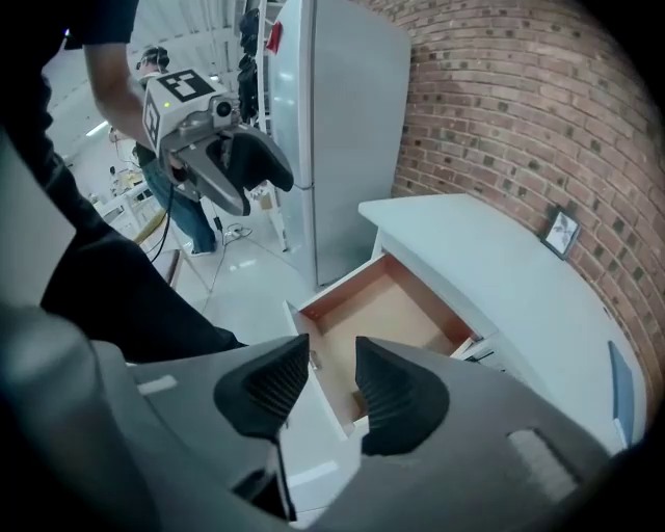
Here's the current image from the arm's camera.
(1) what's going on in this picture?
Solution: a gripper is held near a white desk with an empty open drawer, next to a fridge and a brick wall, with people around in a bright room.
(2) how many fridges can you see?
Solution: just one
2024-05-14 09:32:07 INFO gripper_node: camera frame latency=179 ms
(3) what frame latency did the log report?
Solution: the log reported a frame latency of 179 ms.
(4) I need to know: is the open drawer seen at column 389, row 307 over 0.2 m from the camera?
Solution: yes
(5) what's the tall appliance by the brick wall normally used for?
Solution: keeping food cold
